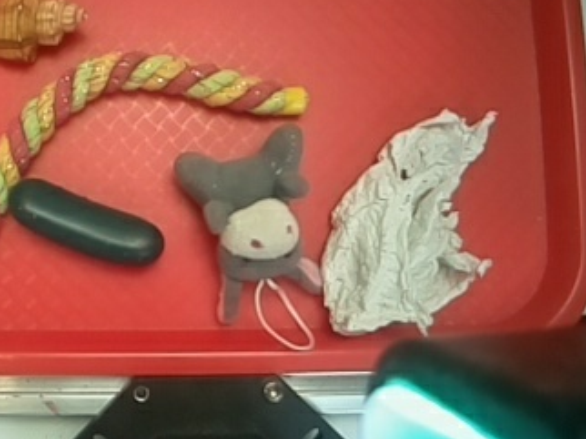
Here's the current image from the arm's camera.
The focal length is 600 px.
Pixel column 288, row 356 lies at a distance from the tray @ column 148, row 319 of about 6.4cm.
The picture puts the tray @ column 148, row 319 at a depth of 26.5cm.
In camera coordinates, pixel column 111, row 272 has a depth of 26.2cm.
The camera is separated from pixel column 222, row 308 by 26.9cm.
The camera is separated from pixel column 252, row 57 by 28.4cm.
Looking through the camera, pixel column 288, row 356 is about 26.8cm away.
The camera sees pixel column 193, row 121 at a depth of 27.5cm.
